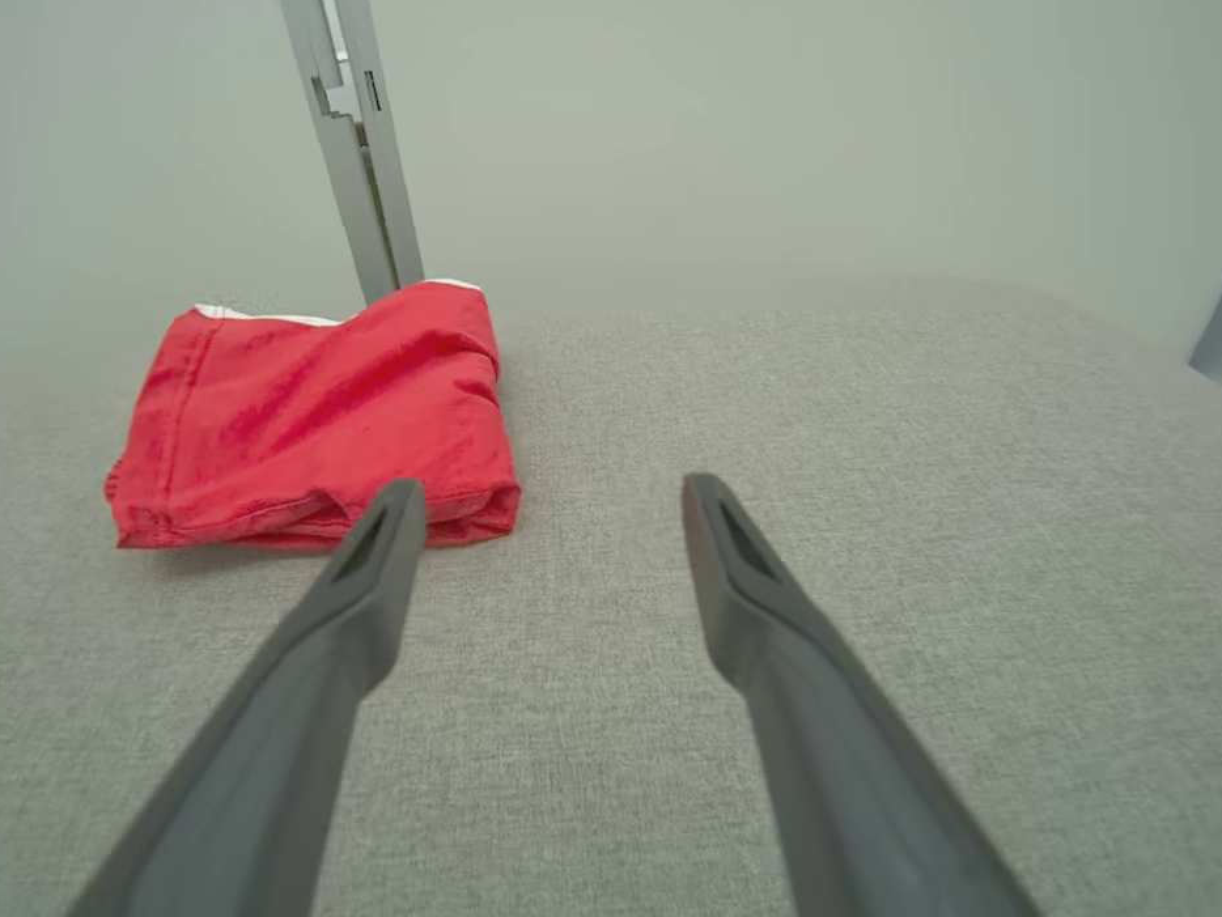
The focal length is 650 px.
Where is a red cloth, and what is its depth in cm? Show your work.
Position in the image: (295, 411)
Endpoints: (124, 451), (497, 406)
Span in pixels = √((497 − 124)² + (451 − 406)²) = 376 px
Physical span ≈ 15.2 cm
Depth = focal length × physical span ÷ span in pixels = 650 × 15.2 ÷ 376 = 26.3 cm
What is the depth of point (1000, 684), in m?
0.188
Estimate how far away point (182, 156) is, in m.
0.662
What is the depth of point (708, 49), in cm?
59.7
